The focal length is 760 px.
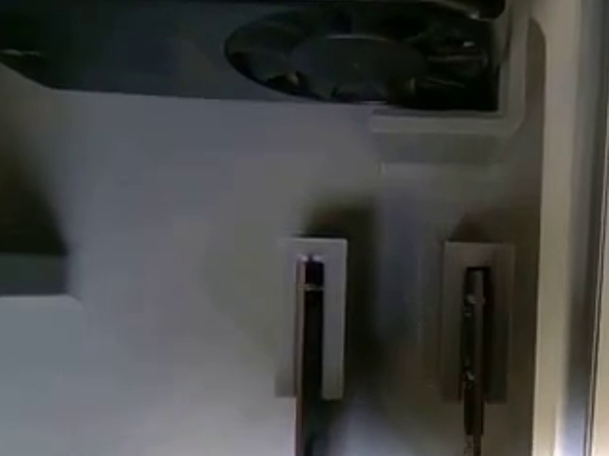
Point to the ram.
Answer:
[472,399]

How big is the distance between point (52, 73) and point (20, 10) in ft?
0.105

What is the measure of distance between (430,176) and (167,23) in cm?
7.7

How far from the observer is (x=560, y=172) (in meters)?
0.183

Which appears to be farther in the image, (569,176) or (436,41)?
(569,176)

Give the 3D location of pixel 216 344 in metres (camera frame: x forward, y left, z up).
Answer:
(0.189, 0.021, -0.029)

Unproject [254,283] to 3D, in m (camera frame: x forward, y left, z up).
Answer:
(0.189, 0.012, -0.014)

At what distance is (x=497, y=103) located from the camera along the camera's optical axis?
152mm

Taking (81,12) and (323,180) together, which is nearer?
(81,12)

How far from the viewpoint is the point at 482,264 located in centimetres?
16.6

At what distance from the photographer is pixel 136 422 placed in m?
0.191

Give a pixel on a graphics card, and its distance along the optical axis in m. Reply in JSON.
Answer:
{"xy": [218, 18], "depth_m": 0.126}

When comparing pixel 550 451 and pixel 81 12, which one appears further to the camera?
pixel 550 451

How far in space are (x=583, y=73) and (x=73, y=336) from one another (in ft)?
0.467

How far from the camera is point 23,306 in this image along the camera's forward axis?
19.7 centimetres

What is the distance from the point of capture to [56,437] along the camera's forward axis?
19.4cm

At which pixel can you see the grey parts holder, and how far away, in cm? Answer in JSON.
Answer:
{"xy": [335, 321], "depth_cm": 16.7}

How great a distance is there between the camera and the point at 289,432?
0.185m

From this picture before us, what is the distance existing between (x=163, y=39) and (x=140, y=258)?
70mm

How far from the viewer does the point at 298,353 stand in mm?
160
